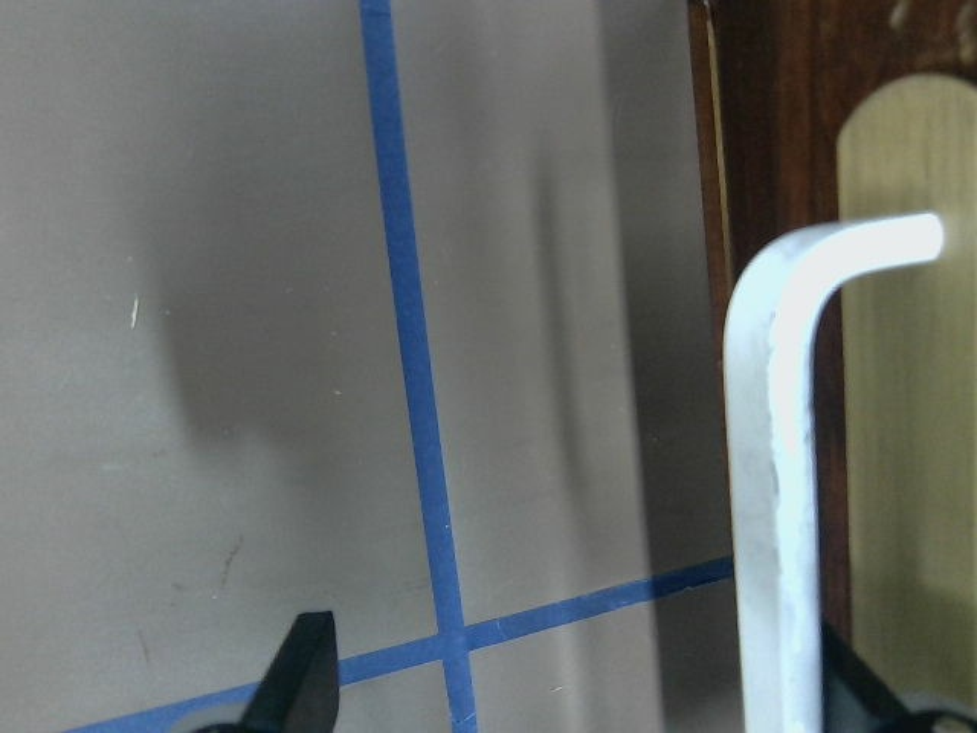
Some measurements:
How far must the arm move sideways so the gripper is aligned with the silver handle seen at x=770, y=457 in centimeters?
Right 3.8cm.
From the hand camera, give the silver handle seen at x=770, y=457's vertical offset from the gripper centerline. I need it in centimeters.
Up 4.5cm.
